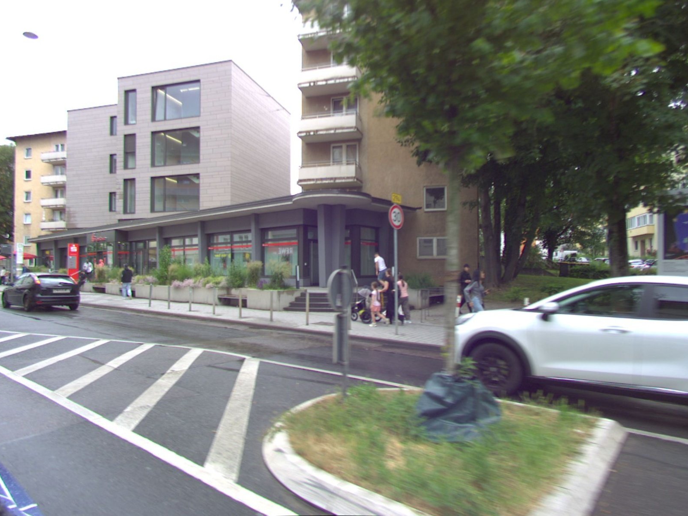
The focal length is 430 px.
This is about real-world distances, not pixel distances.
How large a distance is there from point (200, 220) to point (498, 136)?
24.4 m

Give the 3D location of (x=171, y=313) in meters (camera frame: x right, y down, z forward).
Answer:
(-6.45, 2.00, 15.86)

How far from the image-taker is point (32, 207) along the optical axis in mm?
53342

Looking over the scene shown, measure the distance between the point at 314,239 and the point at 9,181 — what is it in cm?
5524

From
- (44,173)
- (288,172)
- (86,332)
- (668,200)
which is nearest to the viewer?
(668,200)

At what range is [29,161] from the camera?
176ft

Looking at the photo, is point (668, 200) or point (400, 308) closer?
point (668, 200)

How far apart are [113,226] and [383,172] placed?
922 inches

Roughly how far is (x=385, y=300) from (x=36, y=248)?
188 feet

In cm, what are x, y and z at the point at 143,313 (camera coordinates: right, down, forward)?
(-780, 210, 1652)

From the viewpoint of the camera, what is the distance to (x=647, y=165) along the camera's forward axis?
9031 millimetres

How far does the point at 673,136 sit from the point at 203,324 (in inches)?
484

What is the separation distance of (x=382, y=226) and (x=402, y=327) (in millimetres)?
11451

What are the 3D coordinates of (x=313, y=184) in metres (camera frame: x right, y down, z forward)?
(-1.70, -3.99, 23.94)

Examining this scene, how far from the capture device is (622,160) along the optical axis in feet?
30.2

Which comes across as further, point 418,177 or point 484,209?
point 418,177

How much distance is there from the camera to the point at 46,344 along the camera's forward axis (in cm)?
869

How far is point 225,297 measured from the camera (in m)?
18.1

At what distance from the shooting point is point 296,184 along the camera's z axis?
24.1 metres

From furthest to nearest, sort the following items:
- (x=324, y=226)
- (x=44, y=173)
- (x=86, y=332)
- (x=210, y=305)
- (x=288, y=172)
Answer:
(x=44, y=173), (x=288, y=172), (x=324, y=226), (x=210, y=305), (x=86, y=332)

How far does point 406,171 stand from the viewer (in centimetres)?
2392

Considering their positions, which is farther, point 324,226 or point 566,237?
point 566,237

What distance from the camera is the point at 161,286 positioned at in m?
22.1
